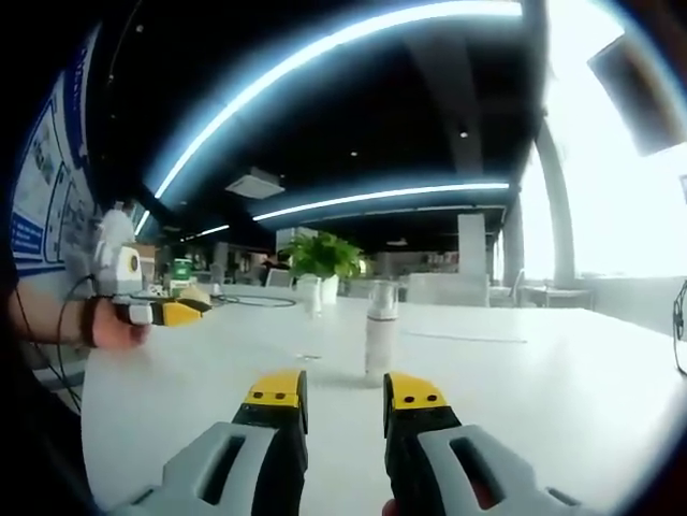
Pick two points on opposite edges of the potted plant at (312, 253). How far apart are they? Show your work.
Actual span ≈ 26.8 cm
Edges: (294, 238), (341, 276)
Span in pixels = √((341 - 294)² + (276 - 238)²) = 60 px
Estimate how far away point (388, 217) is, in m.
5.06
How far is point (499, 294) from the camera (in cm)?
241.3
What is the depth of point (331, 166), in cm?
337.3
